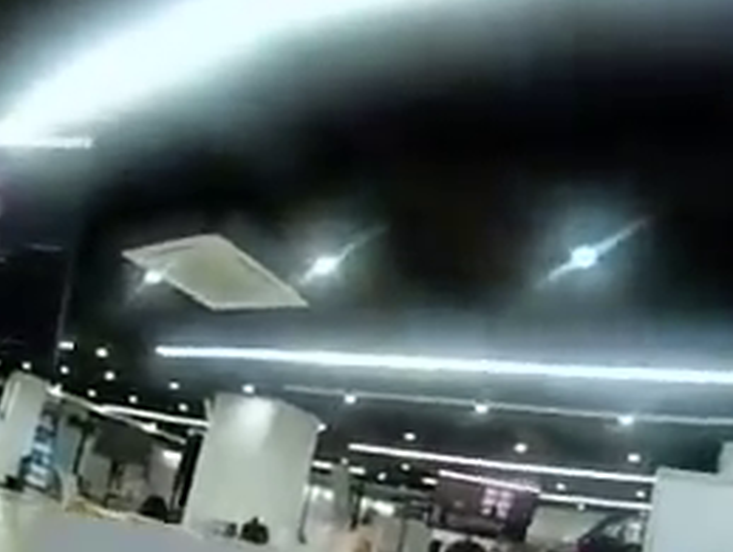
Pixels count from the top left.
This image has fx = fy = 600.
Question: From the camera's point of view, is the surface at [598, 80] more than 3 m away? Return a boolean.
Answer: false

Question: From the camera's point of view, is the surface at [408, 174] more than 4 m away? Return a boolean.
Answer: false

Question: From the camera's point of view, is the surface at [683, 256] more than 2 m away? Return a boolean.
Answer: true

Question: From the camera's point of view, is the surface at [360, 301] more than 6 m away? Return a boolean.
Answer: false

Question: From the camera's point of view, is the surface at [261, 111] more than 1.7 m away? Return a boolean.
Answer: true

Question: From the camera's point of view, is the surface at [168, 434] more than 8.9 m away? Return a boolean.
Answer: false

